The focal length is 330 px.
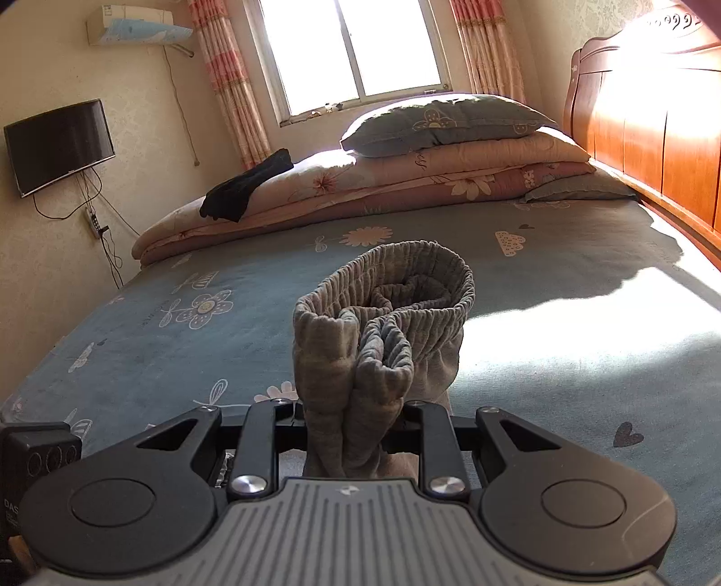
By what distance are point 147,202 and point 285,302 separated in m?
1.910

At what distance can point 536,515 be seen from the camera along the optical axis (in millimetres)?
46

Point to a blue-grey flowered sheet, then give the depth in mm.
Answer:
(563, 360), 390 mm

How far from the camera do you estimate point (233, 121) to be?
2320 millimetres

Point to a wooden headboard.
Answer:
(653, 135)

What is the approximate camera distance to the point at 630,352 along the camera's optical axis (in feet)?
1.149

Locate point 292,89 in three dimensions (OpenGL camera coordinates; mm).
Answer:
(-471, 1849, -2344)

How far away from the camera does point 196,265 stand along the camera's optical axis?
1113 mm

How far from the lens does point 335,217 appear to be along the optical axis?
1106 millimetres

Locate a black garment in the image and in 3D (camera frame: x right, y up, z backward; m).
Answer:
[248, 185], at (-0.367, 0.455, -1.126)

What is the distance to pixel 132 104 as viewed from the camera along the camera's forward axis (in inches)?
66.90

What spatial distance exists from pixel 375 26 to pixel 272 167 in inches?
72.59

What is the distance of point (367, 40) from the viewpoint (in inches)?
78.43

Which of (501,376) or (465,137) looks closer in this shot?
(501,376)

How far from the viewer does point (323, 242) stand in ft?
3.184

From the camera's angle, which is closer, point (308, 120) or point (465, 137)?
point (465, 137)

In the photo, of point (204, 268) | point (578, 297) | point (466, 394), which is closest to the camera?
point (466, 394)

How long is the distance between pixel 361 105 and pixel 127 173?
1788mm

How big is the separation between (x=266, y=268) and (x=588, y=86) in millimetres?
1529

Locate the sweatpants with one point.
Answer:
(383, 315)

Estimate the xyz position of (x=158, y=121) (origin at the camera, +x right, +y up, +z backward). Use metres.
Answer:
(-1.455, 1.444, -1.962)
